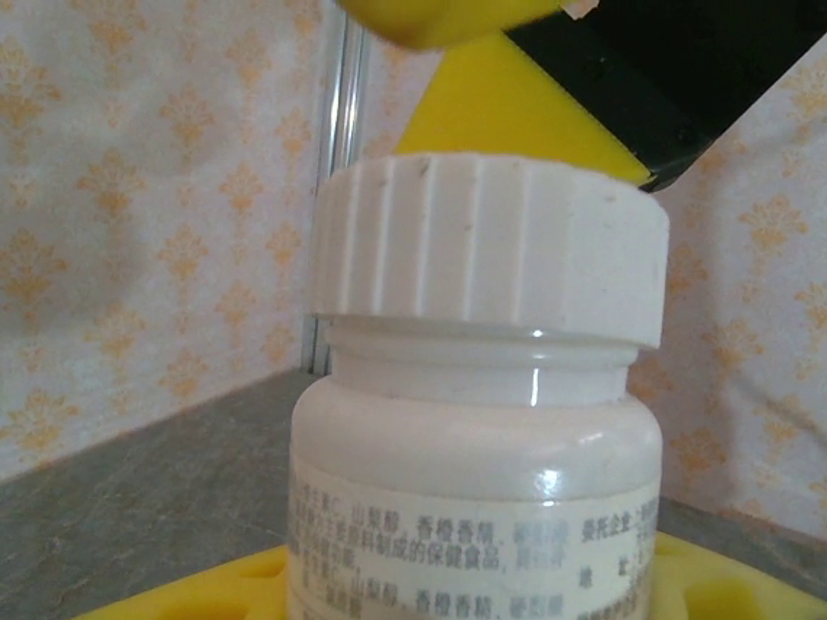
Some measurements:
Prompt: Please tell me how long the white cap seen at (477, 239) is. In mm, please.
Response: Approx. 37mm.

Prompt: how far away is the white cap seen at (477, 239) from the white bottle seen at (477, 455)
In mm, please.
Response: Approx. 19mm.

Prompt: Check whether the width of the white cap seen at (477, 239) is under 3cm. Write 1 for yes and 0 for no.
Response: 1

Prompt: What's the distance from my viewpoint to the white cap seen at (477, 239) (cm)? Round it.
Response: Approx. 5cm.

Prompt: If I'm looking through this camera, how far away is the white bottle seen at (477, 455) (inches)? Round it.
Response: Approx. 2in.

